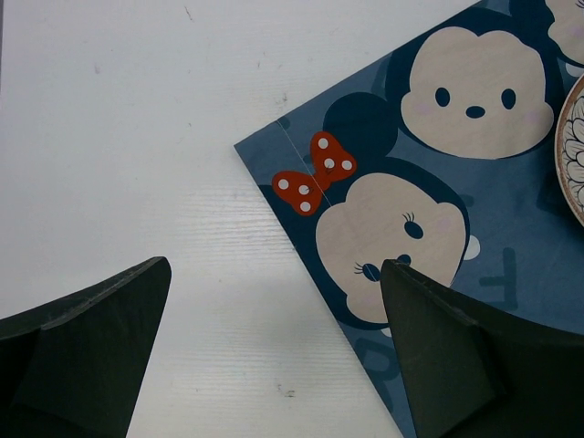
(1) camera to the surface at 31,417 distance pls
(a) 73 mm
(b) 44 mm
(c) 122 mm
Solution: a
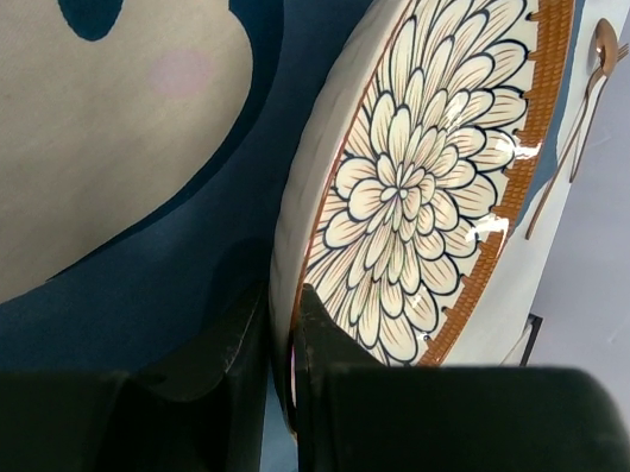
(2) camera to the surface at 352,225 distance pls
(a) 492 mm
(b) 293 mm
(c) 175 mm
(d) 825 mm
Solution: c
